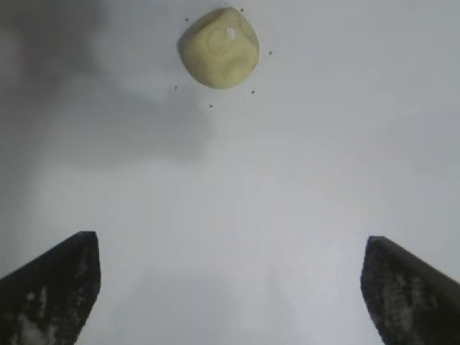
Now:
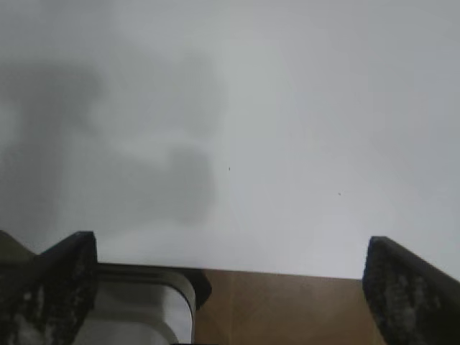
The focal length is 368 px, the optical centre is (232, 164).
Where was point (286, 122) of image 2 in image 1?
[299, 284]
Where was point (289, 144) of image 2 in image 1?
[300, 307]
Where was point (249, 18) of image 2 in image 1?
[272, 178]
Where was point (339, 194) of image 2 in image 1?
out of view
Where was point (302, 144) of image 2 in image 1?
[313, 308]
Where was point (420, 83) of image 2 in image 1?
[431, 257]
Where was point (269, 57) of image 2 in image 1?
[288, 218]
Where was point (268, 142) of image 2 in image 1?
[280, 303]
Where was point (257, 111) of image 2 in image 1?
[272, 271]
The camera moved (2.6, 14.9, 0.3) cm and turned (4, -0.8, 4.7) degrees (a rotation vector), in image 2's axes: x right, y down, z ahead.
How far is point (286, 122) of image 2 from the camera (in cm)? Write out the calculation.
Match in image 1: (299, 284)
Lens distortion: small
Corrected for the turn = (299, 284) rotated by (-4, 0.8, -4.7) degrees = (317, 307)
Parallax in y = 307 - 122 = 185 px
Pixels from centre = 307 - 164 = 143 px
Depth = (focal length · move down - pixels from centre · move ahead) / parallax = (368 · 14.9 - 143 · 0.3) / 185 = (5483.2 - 42.9) / 185 = 5440.3 / 185 = 29.4 cm
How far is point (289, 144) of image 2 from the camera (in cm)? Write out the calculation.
Match in image 1: (300, 307)
Lens distortion: small
Corrected for the turn = (300, 307) rotated by (-4, 0.8, -4.7) degrees = (320, 331)
Parallax in y = 331 - 144 = 187 px
Pixels from centre = 331 - 164 = 167 px
Depth = (focal length · move down - pixels from centre · move ahead) / parallax = (368 · 14.9 - 167 · 0.3) / 187 = (5483.2 - 50.1) / 187 = 5433.1 / 187 = 29.1 cm
